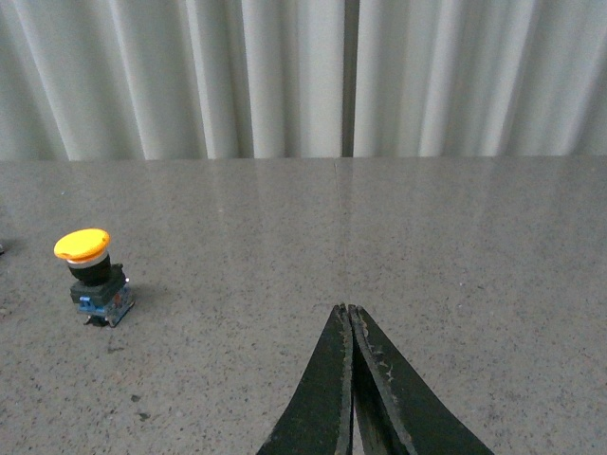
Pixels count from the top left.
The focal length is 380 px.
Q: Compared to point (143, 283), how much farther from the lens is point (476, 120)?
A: approx. 11.8 inches
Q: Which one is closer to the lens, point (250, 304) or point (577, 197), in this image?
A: point (250, 304)
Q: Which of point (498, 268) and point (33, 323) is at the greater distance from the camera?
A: point (498, 268)
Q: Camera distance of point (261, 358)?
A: approx. 11.2 inches
